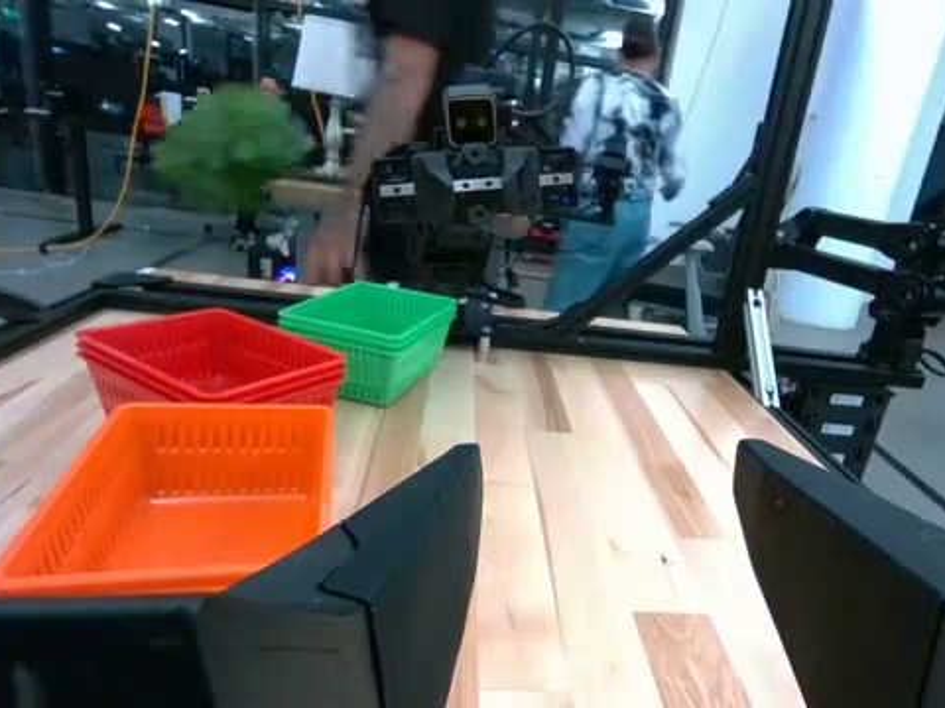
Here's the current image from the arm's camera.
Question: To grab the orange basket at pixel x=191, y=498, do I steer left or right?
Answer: Hmm, left.

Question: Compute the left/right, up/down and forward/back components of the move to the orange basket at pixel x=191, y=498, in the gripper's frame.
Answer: It's 22.2 centimetres left, 14.9 centimetres down and 22.7 centimetres forward.

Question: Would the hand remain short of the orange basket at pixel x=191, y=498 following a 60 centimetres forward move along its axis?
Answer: No.

